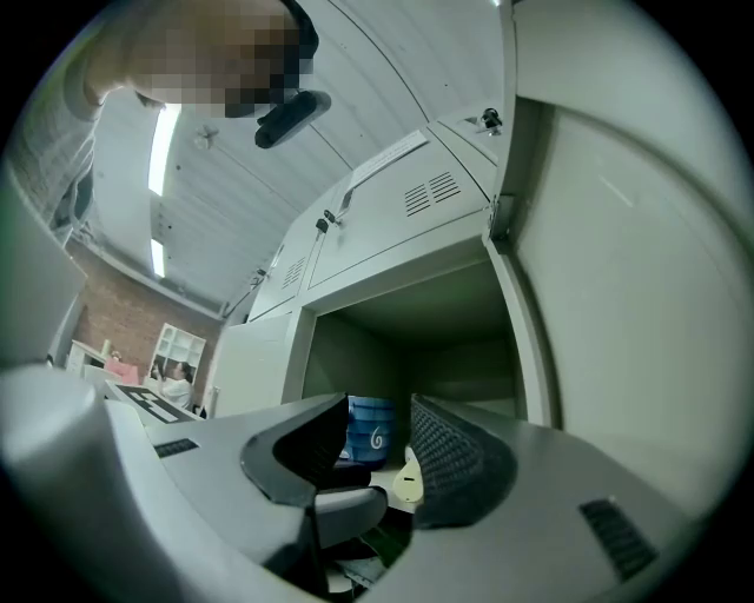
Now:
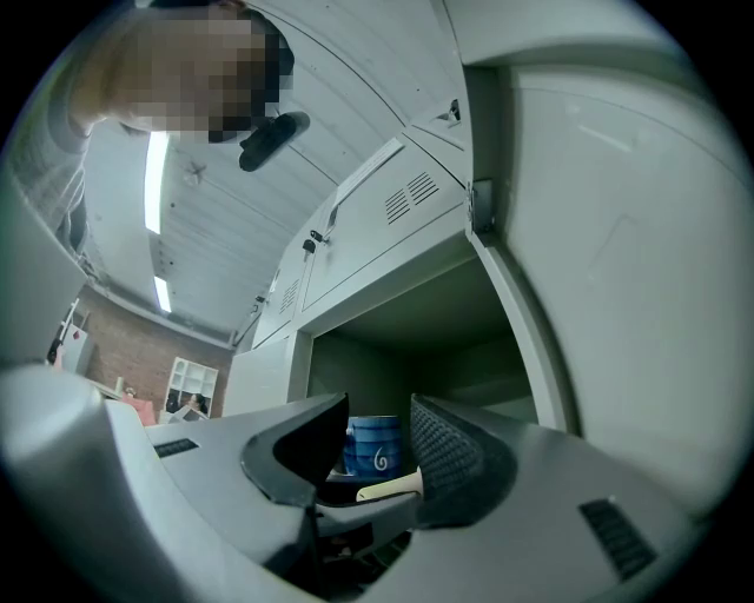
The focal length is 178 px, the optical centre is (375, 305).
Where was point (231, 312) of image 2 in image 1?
[224, 283]
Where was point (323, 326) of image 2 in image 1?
[328, 306]
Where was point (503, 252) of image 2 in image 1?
[513, 261]
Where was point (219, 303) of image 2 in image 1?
[215, 273]
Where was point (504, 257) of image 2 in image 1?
[514, 265]
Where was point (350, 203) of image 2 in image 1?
[366, 188]
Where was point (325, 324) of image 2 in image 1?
[331, 304]
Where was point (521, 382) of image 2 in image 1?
[507, 383]
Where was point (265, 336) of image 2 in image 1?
[264, 310]
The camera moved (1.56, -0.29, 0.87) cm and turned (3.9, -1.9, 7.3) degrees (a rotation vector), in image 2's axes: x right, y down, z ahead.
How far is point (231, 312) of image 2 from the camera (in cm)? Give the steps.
Same point in image 1: (224, 283)
Lens distortion: too large to triangulate
Estimated depth ≈ 298.0 cm
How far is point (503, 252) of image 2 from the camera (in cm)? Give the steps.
Same point in image 1: (513, 261)
Lens distortion: too large to triangulate
Estimated depth ≈ 8.8 cm
